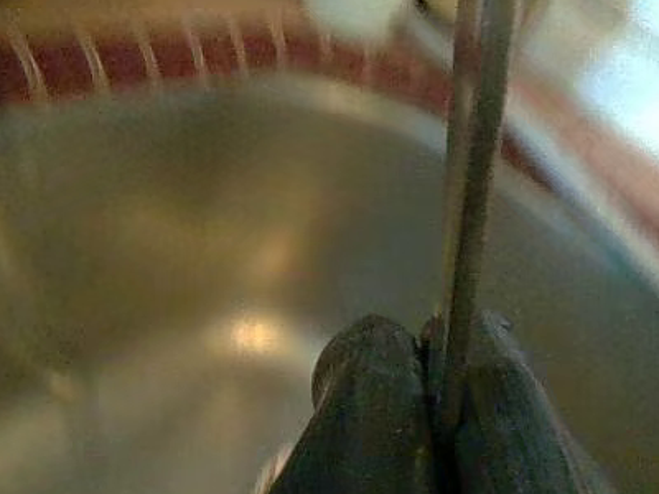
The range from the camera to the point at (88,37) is 20 cm.
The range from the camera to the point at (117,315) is 27 cm.
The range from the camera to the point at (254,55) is 25 cm.
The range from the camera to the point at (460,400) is 7 cm.
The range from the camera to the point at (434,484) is 6 cm.
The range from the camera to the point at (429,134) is 26 cm.
